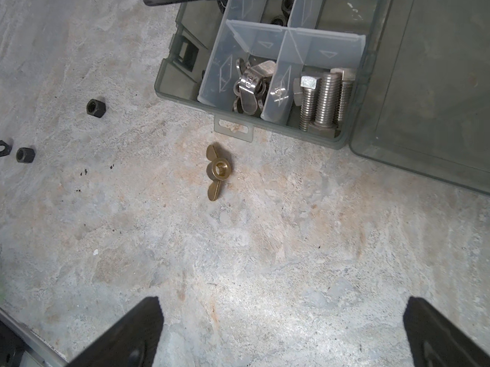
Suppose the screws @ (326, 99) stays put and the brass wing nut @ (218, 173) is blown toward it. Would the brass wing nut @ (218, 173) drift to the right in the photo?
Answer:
yes
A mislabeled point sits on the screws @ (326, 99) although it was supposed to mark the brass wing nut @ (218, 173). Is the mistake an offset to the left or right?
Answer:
right
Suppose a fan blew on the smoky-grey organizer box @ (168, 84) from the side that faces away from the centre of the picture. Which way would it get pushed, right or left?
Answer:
right
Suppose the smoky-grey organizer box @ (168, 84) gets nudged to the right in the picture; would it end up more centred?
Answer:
yes
